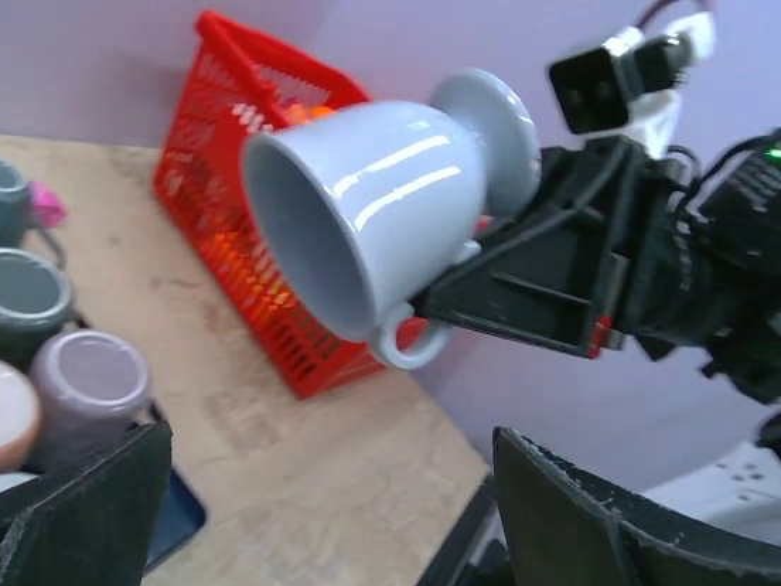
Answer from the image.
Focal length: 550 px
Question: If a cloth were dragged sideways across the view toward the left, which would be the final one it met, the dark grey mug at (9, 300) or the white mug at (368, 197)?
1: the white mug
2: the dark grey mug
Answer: 2

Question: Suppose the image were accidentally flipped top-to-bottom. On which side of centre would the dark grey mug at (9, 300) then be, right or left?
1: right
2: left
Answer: 2

